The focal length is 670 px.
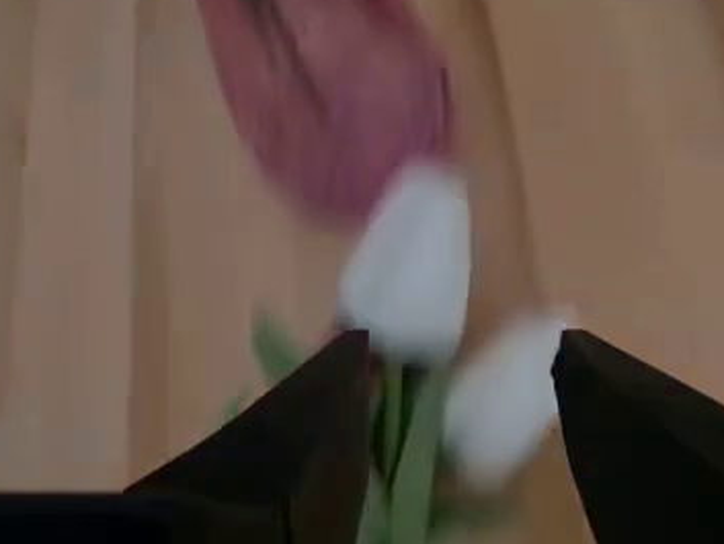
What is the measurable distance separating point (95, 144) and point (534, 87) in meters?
0.162

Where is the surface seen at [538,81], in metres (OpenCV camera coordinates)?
(0.059, -0.063, 0.216)

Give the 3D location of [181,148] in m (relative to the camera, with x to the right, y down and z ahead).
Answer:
(-0.065, -0.045, 0.244)

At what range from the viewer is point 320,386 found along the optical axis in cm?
8.2

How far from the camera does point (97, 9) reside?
10.71 inches

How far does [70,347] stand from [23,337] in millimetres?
20

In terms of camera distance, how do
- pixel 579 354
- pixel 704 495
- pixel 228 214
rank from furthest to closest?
pixel 228 214 → pixel 579 354 → pixel 704 495

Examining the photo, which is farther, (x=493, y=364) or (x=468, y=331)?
(x=468, y=331)

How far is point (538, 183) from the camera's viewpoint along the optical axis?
0.678 feet

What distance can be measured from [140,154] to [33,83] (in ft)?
0.206

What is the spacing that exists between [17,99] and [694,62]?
251 millimetres

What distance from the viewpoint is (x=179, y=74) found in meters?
0.253

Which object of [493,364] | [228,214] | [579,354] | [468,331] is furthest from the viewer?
[228,214]

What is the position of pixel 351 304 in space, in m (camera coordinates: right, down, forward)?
(-0.002, 0.008, 0.162)

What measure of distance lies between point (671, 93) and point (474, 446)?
12.7 centimetres

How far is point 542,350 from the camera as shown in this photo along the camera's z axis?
0.175 m

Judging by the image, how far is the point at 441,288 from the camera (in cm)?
16.0

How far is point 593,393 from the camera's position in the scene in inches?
3.43

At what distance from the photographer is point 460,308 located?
163mm

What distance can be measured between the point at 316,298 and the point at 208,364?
4.1 cm

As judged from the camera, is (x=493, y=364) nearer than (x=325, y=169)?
Yes

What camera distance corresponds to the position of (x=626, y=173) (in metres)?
0.200

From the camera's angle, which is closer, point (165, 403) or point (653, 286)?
point (653, 286)
